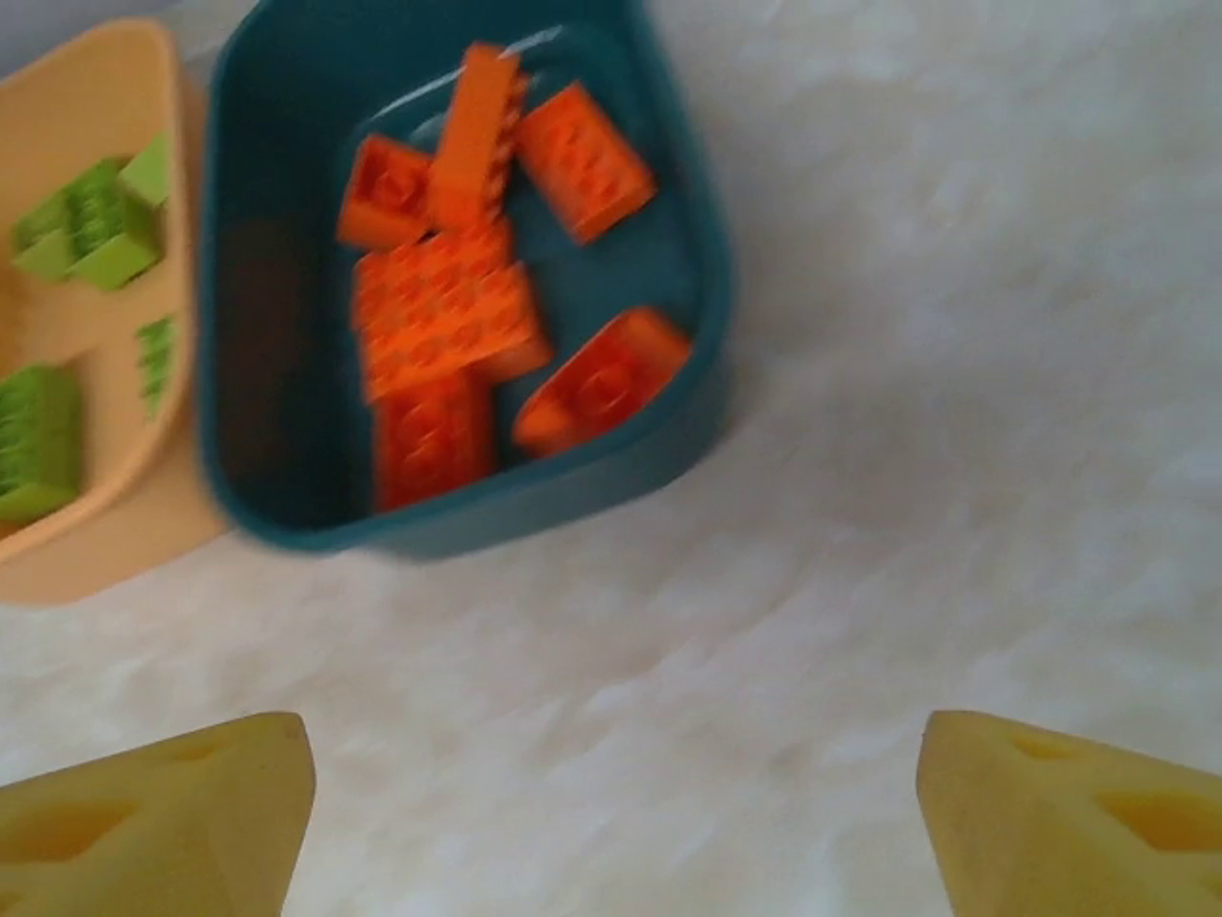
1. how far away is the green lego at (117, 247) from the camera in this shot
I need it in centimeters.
34cm
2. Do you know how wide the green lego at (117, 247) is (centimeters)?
4cm
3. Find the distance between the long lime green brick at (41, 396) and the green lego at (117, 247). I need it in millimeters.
75mm
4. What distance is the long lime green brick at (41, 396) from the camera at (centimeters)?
32cm
